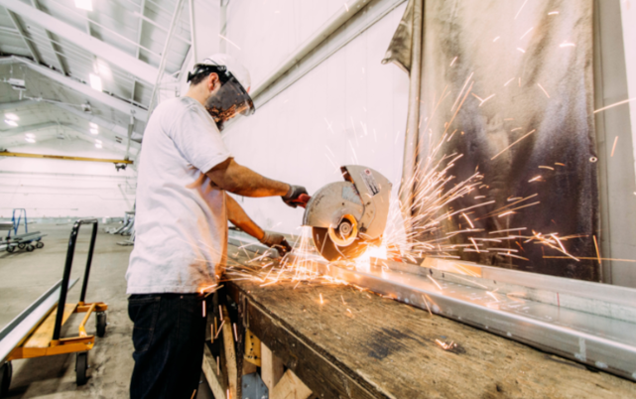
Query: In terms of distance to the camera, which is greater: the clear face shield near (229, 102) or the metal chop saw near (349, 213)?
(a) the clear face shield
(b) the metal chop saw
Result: (a) the clear face shield
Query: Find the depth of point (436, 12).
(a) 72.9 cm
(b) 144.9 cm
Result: (b) 144.9 cm
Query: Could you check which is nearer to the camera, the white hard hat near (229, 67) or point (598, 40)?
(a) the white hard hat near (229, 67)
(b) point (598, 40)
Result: (b) point (598, 40)
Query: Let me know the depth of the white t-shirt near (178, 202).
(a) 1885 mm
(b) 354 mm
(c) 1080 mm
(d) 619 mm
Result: (c) 1080 mm
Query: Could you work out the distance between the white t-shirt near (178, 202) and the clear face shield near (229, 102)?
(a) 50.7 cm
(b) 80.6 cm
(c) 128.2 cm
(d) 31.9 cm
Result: (a) 50.7 cm
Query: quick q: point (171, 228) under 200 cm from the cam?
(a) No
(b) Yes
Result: (b) Yes
